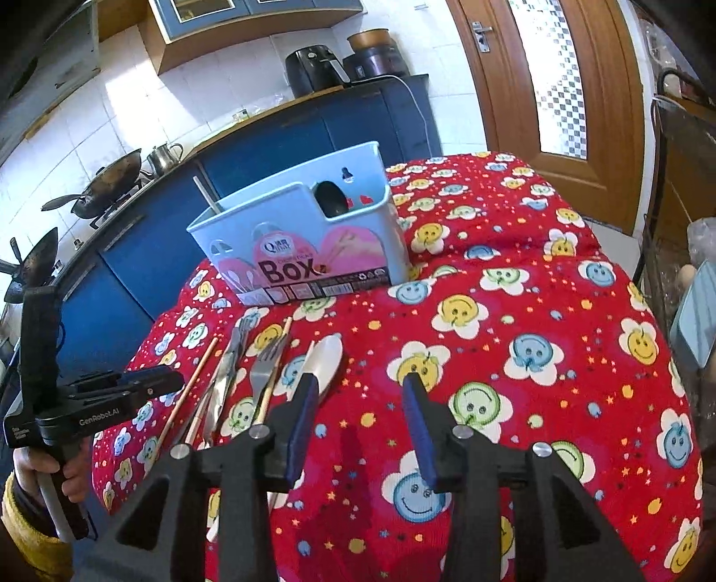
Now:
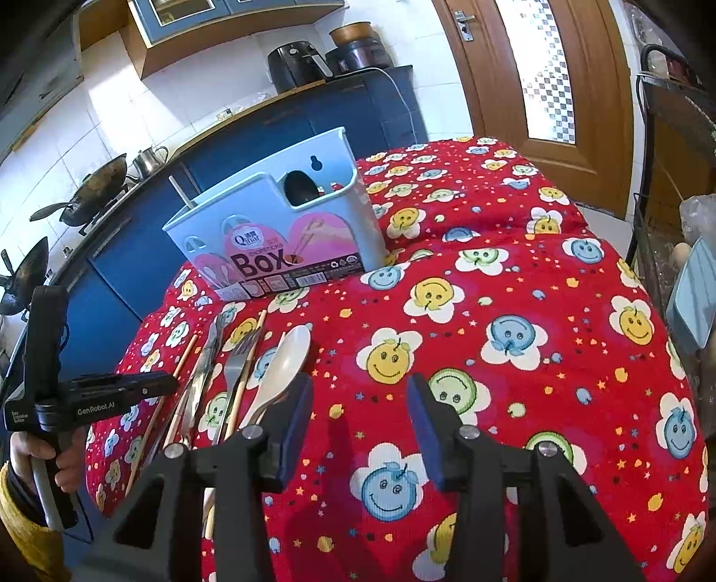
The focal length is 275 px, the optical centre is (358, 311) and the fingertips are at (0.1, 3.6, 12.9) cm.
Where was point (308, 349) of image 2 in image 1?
[340, 359]
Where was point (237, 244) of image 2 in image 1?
[266, 251]
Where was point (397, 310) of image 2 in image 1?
[425, 324]
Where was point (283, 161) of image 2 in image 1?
[314, 171]
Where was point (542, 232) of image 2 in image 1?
[558, 254]
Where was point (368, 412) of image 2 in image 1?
[400, 421]
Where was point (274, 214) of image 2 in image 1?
[307, 224]
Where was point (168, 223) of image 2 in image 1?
[193, 225]
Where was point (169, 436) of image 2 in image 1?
[189, 438]
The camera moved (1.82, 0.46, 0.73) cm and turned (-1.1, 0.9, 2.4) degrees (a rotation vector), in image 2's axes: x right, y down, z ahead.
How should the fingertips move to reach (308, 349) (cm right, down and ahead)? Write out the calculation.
Same point in image 1: (340, 359)
Lens distortion: small
With the camera's turn undone = (340, 359) rotated by (1.1, -0.9, -2.4) degrees = (338, 354)
Shift in x = 338 - 308 = 30 px
Pixels from centre = 338 - 358 = -20 px
Depth = (focal length · move right - pixels from centre · move ahead) / shift = (275 · 1.82 - (-20) · 0.73) / 30 = (500.5 - (-14.6)) / 30 = 515.1 / 30 = 17.2 cm
Right of the camera = (x - centre x) · depth / focal length = (308 - 358) · 17.2 / 275 = -3.1 cm
Down from the camera = (y - centre y) · depth / focal length = (349 - 311) · 17.2 / 275 = 2.4 cm
Offset = (right, down, depth) - fingertips = (-3.1, 2.4, 17.2) - (0.1, 3.6, 12.9) = (-3.2, -1.2, 4.3) cm
Would the fingertips close on that exact spot? no
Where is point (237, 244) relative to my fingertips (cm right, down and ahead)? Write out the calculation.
Same point in image 1: (266, 251)
Lens distortion: too large to triangulate
Estimated depth ≈ 21.0 cm
Right of the camera ≈ -10.2 cm
Down from the camera ≈ -5.6 cm
Offset = (right, down, depth) - fingertips = (-10.2, -5.6, 21.0) - (0.1, 3.6, 12.9) = (-10.3, -9.2, 8.1) cm
Would the fingertips close on that exact spot? no
